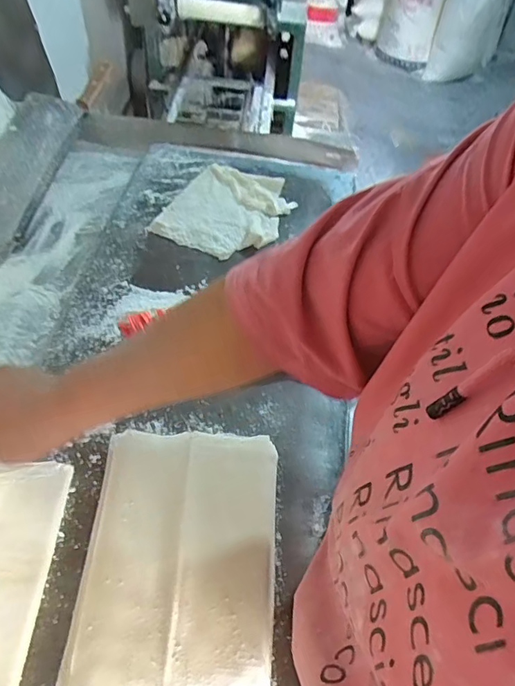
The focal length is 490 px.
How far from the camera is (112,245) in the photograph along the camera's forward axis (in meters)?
0.71

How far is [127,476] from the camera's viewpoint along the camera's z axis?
18.30 inches

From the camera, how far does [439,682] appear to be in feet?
0.57

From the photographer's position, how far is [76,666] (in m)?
0.36

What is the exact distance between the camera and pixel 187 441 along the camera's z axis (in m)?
0.49

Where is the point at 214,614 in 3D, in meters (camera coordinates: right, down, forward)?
(-0.036, 0.230, 0.388)

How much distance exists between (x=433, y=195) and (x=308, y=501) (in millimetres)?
323

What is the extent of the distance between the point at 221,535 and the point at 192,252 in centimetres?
40.8

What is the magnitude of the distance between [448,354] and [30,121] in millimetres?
836

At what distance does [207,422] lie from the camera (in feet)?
1.73

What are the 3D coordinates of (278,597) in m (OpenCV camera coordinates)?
(0.019, 0.234, 0.418)

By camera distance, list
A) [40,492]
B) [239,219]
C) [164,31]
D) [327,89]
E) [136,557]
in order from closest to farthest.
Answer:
[136,557], [40,492], [239,219], [164,31], [327,89]

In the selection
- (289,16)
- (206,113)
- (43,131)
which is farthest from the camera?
(206,113)

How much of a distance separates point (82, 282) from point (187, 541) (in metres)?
0.38

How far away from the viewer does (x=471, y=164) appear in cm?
25.7

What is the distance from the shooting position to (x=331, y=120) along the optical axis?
2395mm

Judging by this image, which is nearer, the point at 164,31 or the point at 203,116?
the point at 164,31

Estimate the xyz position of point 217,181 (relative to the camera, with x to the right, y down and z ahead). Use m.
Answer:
(-0.060, -0.246, 0.803)

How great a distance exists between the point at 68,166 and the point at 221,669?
2.551 feet

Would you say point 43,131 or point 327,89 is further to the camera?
point 327,89

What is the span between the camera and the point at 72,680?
1.165 ft

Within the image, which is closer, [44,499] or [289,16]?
[44,499]

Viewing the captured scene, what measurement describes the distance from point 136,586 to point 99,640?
0.158ft
